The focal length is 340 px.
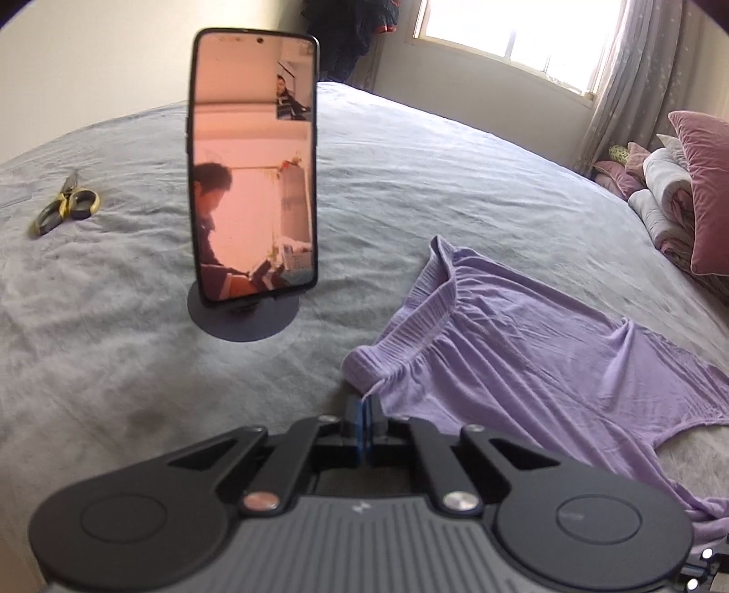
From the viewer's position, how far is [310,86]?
16.5 centimetres

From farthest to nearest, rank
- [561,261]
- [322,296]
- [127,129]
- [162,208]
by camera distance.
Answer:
[127,129], [561,261], [162,208], [322,296]

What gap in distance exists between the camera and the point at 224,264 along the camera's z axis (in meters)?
0.178

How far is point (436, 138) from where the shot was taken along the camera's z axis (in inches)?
32.53

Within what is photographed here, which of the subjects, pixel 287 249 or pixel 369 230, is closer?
pixel 287 249

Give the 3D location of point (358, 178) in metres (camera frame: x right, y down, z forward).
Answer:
(-0.004, -0.202, 0.454)

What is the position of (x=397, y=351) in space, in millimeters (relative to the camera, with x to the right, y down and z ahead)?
(23, 19, 215)

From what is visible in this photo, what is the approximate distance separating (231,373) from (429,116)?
139.0 cm

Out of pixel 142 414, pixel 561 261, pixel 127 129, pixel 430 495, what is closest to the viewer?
pixel 430 495

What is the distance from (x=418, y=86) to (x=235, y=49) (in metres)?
2.537

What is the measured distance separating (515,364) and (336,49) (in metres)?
2.330

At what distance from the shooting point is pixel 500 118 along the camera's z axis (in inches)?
77.06

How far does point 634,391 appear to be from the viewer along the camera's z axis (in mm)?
247

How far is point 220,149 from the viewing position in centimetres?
15.4

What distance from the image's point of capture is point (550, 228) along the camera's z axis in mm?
504

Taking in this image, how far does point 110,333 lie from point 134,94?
1.563m

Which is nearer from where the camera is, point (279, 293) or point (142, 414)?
point (142, 414)

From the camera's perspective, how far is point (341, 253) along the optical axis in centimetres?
30.5

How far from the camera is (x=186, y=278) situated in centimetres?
24.3

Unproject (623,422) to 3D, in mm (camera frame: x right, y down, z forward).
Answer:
(221, 85, 216)

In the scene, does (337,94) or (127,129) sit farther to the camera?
(337,94)

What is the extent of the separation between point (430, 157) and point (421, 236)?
1.235 feet

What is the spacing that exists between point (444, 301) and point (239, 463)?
0.705 ft
